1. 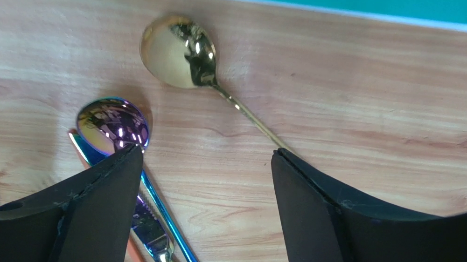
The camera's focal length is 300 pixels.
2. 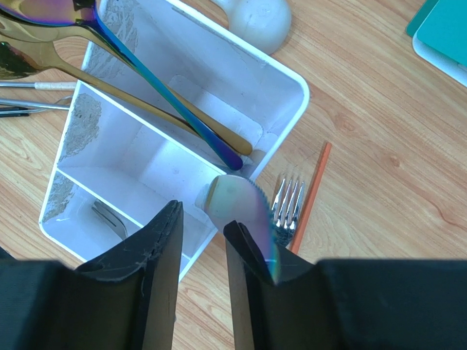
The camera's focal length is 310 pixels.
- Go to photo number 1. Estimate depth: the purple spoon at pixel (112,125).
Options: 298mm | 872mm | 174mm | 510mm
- 174mm
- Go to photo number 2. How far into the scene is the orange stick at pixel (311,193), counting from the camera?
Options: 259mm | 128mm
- 259mm
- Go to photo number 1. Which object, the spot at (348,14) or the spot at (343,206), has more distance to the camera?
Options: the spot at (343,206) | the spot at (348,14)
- the spot at (348,14)
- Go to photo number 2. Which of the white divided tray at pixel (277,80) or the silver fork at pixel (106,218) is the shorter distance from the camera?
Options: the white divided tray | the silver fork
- the white divided tray
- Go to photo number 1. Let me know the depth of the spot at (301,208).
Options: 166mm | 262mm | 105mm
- 105mm
